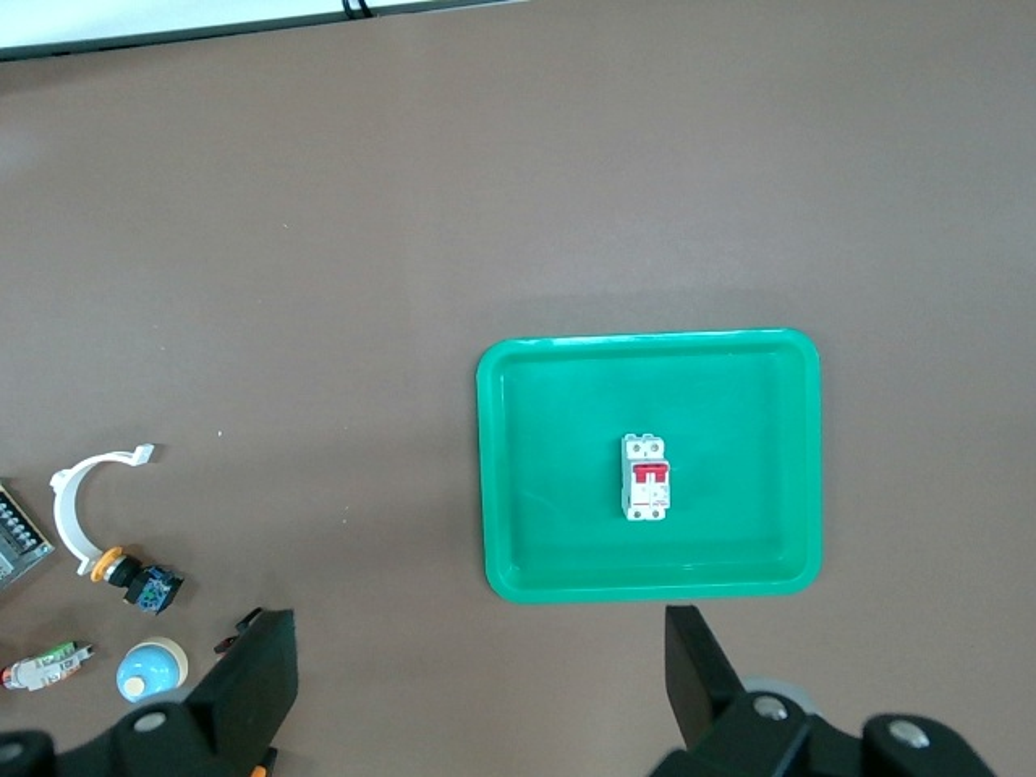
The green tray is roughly 13.1 in across.
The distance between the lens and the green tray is 24.7 in.
